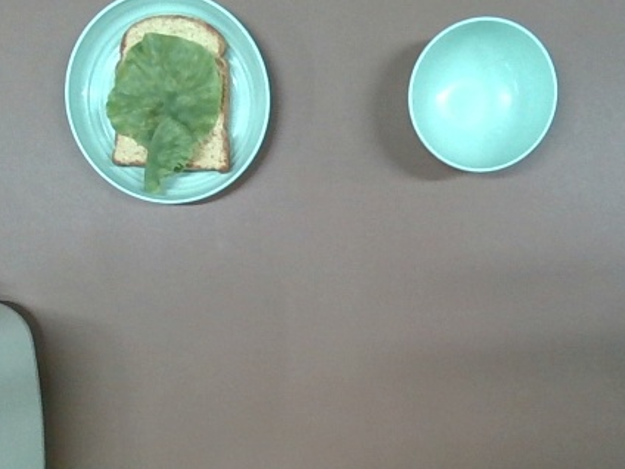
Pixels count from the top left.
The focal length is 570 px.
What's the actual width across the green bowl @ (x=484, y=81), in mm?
134 mm
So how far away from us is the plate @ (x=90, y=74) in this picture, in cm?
55.6 cm
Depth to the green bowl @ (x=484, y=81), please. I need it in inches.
21.7 in
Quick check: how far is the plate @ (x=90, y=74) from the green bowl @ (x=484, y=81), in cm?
38.4 cm
